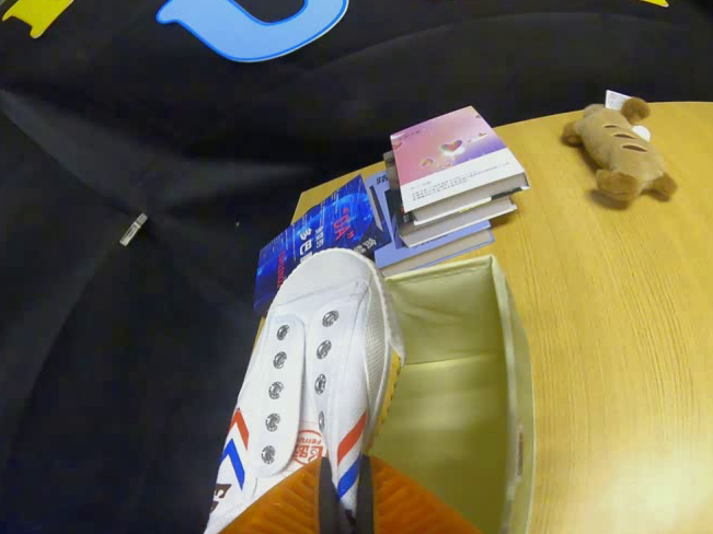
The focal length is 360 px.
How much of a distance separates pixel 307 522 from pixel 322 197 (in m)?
0.78

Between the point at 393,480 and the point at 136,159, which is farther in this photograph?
the point at 136,159

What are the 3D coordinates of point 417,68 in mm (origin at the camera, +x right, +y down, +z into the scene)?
(119, -453, 597)

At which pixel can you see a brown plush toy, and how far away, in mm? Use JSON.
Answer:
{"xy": [619, 160], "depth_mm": 358}

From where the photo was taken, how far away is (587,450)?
0.24 metres

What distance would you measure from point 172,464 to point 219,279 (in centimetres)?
63.4

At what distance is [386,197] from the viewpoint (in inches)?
23.07

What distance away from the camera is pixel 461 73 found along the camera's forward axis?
593mm

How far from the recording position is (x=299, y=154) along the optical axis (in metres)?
0.81

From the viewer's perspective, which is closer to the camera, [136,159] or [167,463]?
[167,463]

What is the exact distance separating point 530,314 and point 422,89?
0.55 meters

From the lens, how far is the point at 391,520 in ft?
0.27

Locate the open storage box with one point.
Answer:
[515, 347]

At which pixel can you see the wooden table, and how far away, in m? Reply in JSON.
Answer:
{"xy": [657, 323], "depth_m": 0.273}

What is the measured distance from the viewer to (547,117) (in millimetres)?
606

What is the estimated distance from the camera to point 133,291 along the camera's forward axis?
0.82 metres

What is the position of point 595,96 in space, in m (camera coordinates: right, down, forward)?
(0.502, -0.444, 0.556)

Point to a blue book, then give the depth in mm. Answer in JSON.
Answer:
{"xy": [318, 238], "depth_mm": 594}

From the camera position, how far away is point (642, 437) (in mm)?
212

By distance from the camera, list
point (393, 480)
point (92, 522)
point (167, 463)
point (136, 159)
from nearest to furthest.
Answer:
1. point (393, 480)
2. point (92, 522)
3. point (167, 463)
4. point (136, 159)

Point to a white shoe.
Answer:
[307, 368]

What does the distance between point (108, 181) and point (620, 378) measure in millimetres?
1125
